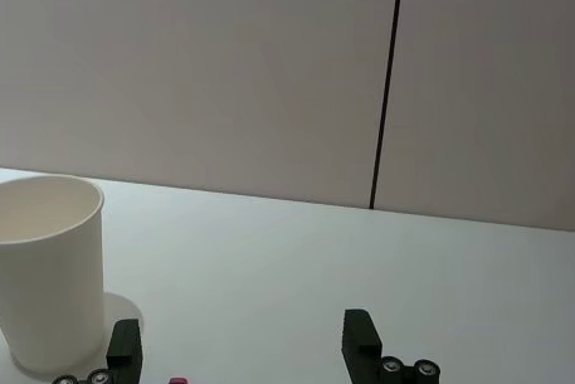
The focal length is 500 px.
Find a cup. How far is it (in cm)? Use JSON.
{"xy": [38, 266], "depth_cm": 27.8}
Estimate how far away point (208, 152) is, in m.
0.536
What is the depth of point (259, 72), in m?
0.478
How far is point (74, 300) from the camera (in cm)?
30.6
